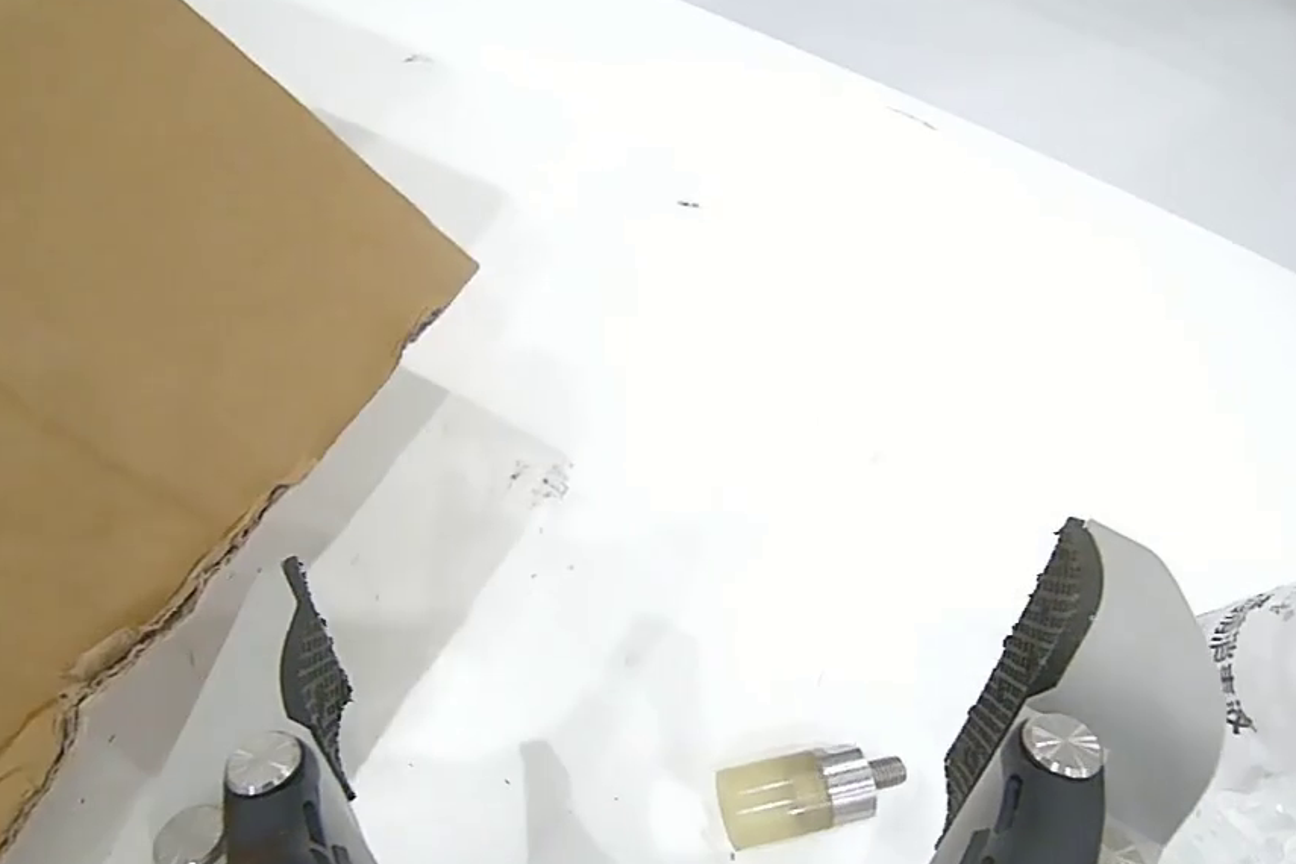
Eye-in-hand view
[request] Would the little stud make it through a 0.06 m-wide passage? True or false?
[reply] true
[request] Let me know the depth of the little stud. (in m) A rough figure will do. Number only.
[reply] 0.25
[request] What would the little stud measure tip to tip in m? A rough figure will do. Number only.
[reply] 0.07
